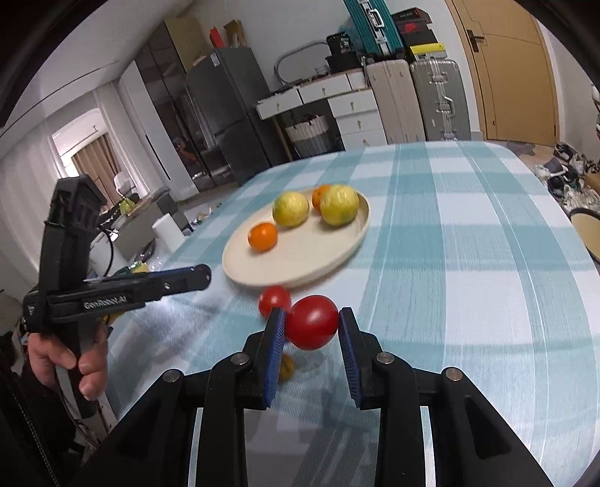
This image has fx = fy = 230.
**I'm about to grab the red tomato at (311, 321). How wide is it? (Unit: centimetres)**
About 2.6 cm across.

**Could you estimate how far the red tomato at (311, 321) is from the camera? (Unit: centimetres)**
Somewhere near 11.1 cm.

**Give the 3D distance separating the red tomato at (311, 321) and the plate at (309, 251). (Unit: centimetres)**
Straight line: 16.2 cm.

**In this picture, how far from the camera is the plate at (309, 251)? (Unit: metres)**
Roughly 0.268 m.

